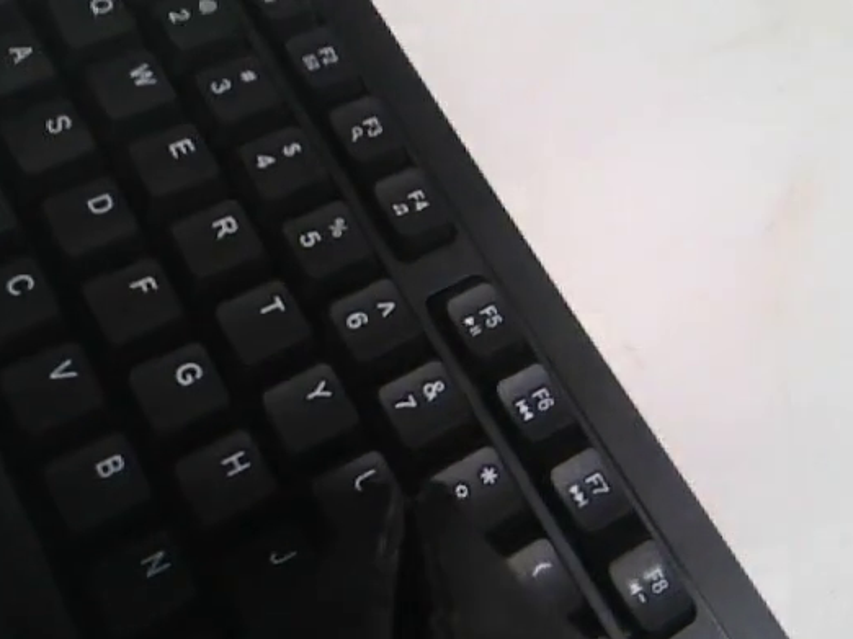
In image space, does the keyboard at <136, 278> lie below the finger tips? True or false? False.
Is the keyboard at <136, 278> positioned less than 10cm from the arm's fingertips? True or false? True.
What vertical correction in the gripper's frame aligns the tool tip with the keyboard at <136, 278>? Up: 3.5cm.
